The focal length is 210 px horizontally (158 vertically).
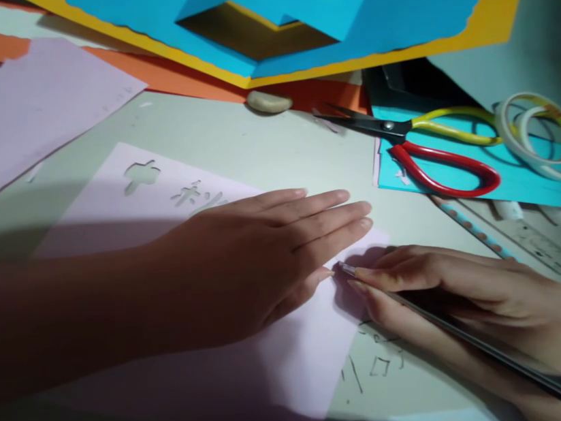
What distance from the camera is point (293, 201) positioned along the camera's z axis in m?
0.143

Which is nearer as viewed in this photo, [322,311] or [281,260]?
[281,260]

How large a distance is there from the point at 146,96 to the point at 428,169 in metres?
0.235

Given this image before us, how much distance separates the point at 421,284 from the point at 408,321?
0.027 m

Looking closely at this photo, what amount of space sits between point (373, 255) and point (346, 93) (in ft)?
0.619

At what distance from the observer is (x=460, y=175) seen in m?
0.179

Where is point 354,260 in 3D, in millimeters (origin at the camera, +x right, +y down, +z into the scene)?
(53, 48, 156)

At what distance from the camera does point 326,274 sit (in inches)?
5.47

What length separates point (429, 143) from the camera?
0.613ft

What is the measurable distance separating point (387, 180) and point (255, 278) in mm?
143

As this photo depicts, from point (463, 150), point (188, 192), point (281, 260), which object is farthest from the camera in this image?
point (463, 150)

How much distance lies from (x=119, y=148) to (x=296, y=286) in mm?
161

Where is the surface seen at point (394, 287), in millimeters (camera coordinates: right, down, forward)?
(62, 55, 118)

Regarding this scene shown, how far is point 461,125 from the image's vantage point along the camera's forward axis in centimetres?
18.8

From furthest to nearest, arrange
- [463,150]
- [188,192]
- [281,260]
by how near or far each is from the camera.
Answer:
[463,150] > [188,192] > [281,260]

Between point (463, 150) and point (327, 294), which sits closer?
point (327, 294)

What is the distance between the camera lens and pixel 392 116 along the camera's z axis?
186 mm

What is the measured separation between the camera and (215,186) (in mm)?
148

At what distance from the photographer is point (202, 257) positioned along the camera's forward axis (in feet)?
0.342

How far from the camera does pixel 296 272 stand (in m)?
0.115

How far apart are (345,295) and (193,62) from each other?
0.253m

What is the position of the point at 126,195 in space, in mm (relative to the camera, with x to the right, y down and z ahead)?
(-101, -13, 136)
